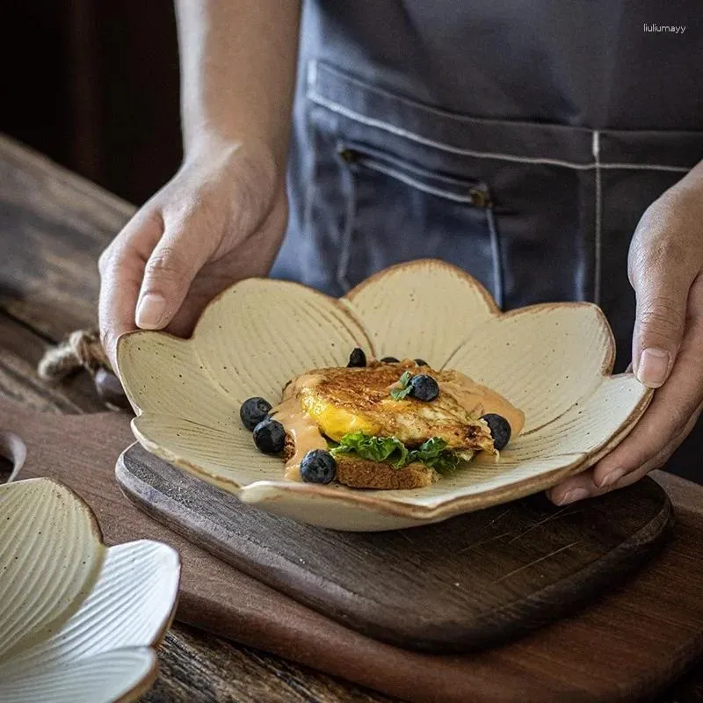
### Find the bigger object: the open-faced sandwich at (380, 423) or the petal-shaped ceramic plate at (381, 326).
The petal-shaped ceramic plate.

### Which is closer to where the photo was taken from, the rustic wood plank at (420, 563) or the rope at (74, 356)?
The rustic wood plank.

